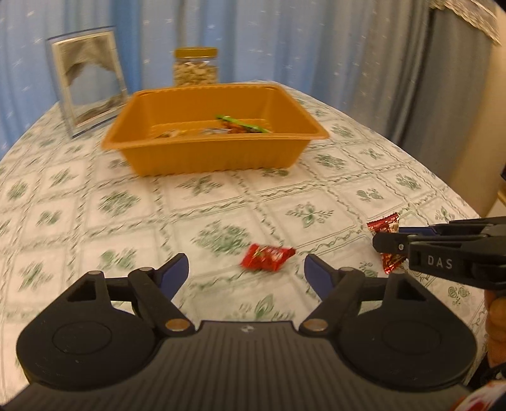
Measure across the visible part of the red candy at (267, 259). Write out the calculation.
True size ≈ 2.2 cm
Edge pixels: (266, 271), (269, 246)
Size in the image = sqrt((269 - 266)^2 + (271 - 246)^2) = 25 px
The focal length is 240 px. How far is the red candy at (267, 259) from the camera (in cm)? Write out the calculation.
Depth = focal length * true size / size in the image = 240 * 2.2 / 25 = 21.1 cm
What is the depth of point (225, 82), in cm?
76.9
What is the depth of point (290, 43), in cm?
78.0
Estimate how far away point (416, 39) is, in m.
0.794
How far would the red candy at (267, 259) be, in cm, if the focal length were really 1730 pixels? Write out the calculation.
Depth = focal length * true size / size in the image = 1730 * 2.2 / 25 = 152.2 cm
